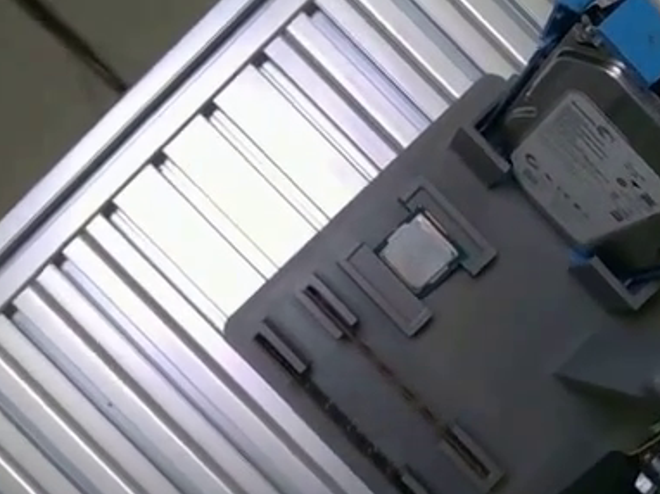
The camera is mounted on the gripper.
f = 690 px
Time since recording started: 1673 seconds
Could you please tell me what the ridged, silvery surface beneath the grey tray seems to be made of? Metal, probably aluminium
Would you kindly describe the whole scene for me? A dark grey tray with raised holders sits on a slotted, silvery work surface that reflects bright light. The holders carry computer parts, including a square processor, two long thin strips and a hard drive with a white label. Some blue material shows at the upper right, and part of the floor is visible at the upper left.
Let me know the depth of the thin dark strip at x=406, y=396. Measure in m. 0.371 metres
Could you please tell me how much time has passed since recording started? 1673 seconds have passed since recording started.
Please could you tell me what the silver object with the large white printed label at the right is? A hard disk drive
